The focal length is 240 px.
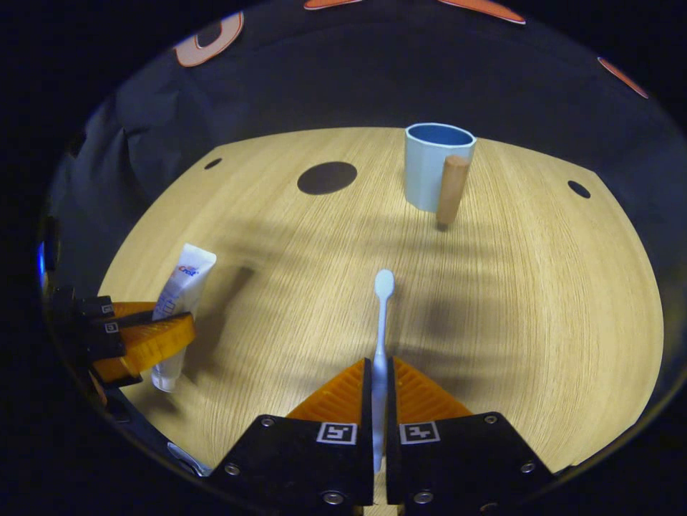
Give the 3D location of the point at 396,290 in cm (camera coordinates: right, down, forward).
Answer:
(4.5, 3.2, 19.2)

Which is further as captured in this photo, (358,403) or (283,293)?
(283,293)

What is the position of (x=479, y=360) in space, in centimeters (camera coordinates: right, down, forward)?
(10.3, 9.1, 14.0)

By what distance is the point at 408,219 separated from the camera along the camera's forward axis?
0.236m

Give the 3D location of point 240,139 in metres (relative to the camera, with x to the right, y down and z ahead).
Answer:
(-0.312, -0.384, 0.532)

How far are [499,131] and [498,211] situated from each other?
261mm

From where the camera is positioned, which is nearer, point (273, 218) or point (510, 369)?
point (510, 369)

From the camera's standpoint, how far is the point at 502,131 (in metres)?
0.298

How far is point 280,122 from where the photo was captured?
45.5 cm

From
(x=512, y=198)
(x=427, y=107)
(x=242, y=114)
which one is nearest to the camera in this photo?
(x=512, y=198)

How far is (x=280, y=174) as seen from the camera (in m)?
0.344

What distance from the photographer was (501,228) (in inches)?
8.13

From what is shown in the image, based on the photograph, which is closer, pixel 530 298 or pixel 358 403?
pixel 358 403

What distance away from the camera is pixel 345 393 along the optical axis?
3.68 inches

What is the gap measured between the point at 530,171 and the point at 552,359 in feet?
1.070

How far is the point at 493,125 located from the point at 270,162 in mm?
434

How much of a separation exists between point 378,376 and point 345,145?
401mm

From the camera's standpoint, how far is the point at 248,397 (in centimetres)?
15.6

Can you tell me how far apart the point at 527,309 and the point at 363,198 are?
22.6 centimetres

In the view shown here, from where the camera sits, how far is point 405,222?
23.5cm

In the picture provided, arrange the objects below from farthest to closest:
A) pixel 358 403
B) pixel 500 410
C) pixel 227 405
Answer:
1. pixel 227 405
2. pixel 500 410
3. pixel 358 403

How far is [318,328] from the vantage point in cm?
18.4

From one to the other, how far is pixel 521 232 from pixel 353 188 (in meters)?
0.214
